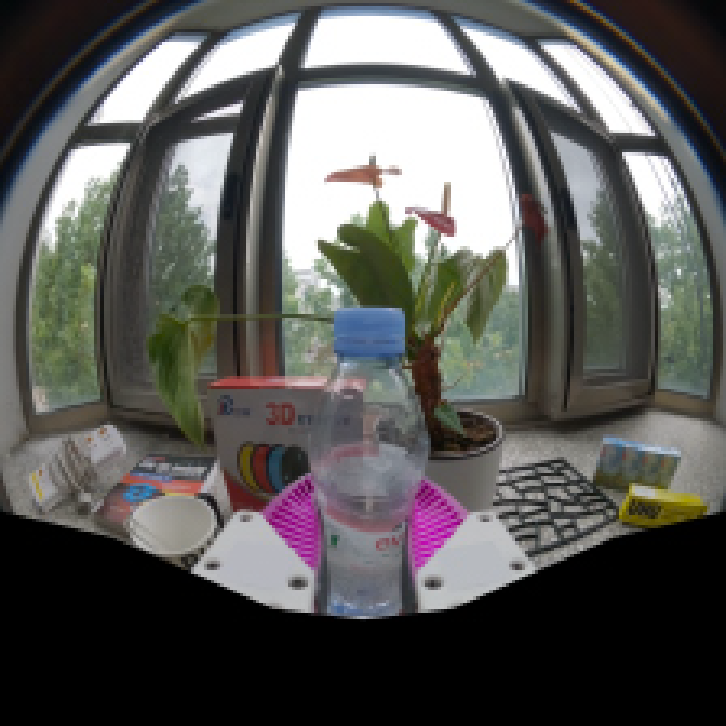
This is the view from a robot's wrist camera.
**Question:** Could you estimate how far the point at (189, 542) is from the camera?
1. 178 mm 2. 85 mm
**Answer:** 1

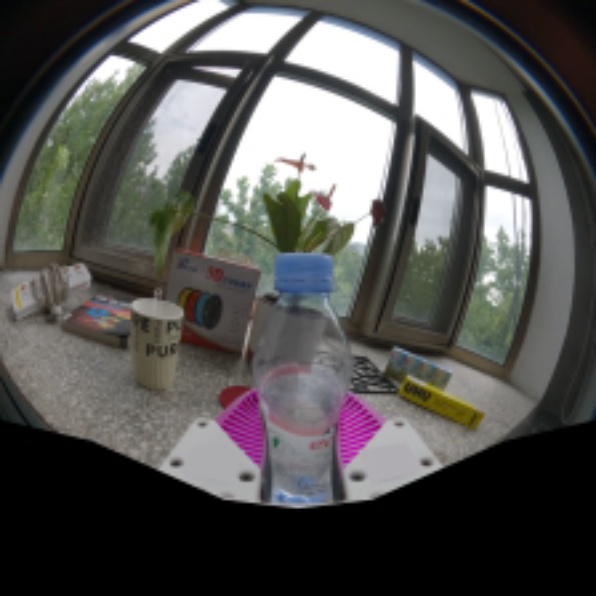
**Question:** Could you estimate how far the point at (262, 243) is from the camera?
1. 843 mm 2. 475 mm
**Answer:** 1

